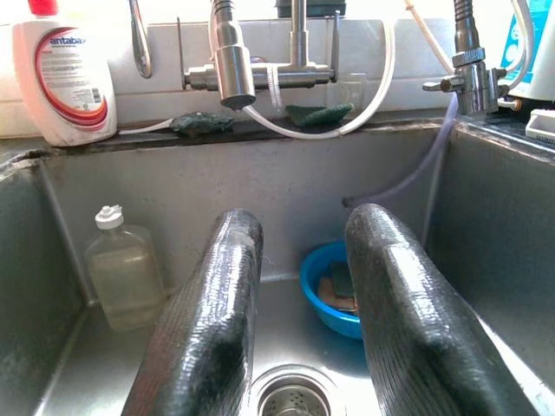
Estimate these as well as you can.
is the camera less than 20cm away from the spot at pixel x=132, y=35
no
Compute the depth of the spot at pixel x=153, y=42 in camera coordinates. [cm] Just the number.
41.9
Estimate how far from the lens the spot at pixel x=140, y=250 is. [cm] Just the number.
39.9
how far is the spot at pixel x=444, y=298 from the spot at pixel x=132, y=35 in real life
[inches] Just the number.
18.0
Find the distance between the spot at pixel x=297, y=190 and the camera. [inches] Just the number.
18.0
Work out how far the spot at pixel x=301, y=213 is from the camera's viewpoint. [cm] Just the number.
47.1
